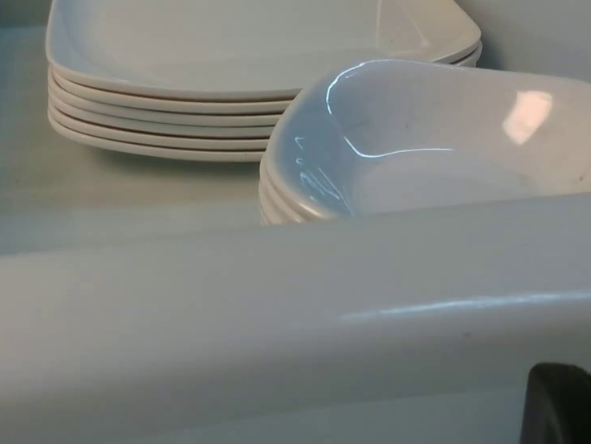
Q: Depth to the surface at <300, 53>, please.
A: That's 433 mm.
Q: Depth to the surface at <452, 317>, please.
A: That's 120 mm.
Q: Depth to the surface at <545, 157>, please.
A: That's 268 mm.
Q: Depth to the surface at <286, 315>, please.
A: That's 117 mm.
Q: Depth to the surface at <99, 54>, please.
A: That's 413 mm.
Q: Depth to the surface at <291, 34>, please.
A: That's 451 mm.
